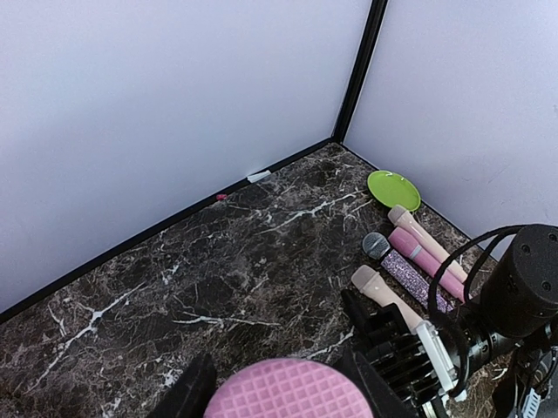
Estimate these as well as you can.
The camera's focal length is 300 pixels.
1. Please tell me the depth of the surface at <193, 68> as seen from the camera. Tell me briefly.
The surface at <193, 68> sits about 421 millimeters away.
2. does the surface at <398, 234> sit further than 1200 millimeters away from the lens
Yes or no?
no
3. What is the distance between the camera and the surface at <112, 239>? Tell me briefly.
496 millimeters.
4. Which one is less deep in the scene, the surface at <88, 93> or the surface at <404, 223>? Tell me briefly.
The surface at <88, 93> is closer.
5. Work out how far the surface at <130, 371> is from the surface at <112, 239>. Tell me briefly.
Approximately 242 millimeters.
6. What's the camera depth reading for the surface at <130, 371>? Tell me briefly.
About 363 millimeters.
